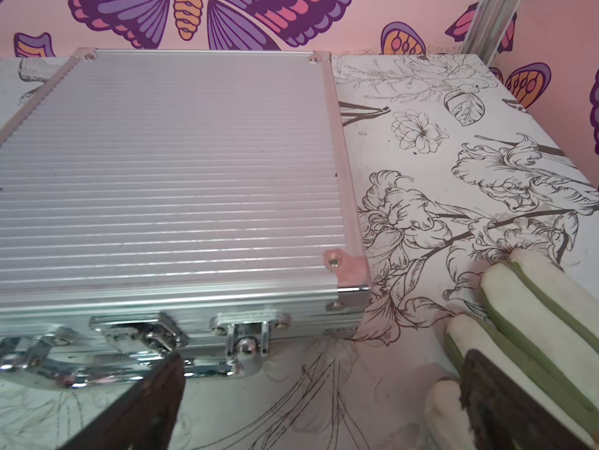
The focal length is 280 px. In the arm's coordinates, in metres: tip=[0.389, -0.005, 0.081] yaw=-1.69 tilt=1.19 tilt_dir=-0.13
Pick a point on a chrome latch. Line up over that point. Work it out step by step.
Chrome latch: at (144, 333)
Going straight down, the gripper lands at: (319, 407)
Offset right in the image: about -0.077 m
Offset up in the image: about 0.017 m
Image right, in the arm's axes = (cos(yaw), sin(yaw)) = (cos(-1.69), sin(-1.69)) = (-0.119, -0.993)
Image up, in the arm's axes = (-sin(yaw), cos(yaw)) = (0.993, -0.119)
Move = offset right * image right + offset up * image up = -0.077 * (-0.119, -0.993) + 0.017 * (0.993, -0.119) = (0.026, 0.074) m
Target = tip + move = (0.389, -0.005) + (0.026, 0.074) = (0.415, 0.069) m
Distance to move = sqrt(0.026^2 + 0.074^2) = 0.078 m
Lined up before the move (within 0.02 m)? 0.078 >= 0.02, so no
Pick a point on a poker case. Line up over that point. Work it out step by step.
Poker case: at (144, 227)
Going straight down, the gripper lands at: (319, 407)
Offset right in the image: about -0.085 m
Offset up in the image: about 0.057 m
Image right, in the arm's axes = (cos(yaw), sin(yaw)) = (cos(-1.69), sin(-1.69)) = (-0.119, -0.993)
Image up, in the arm's axes = (-sin(yaw), cos(yaw)) = (0.993, -0.119)
Move = offset right * image right + offset up * image up = -0.085 * (-0.119, -0.993) + 0.057 * (0.993, -0.119) = (0.067, 0.078) m
Target = tip + move = (0.389, -0.005) + (0.067, 0.078) = (0.456, 0.073) m
Distance to move = sqrt(0.067^2 + 0.078^2) = 0.103 m
Lined up before the move (within 0.02 m)? 0.103 >= 0.02, so no
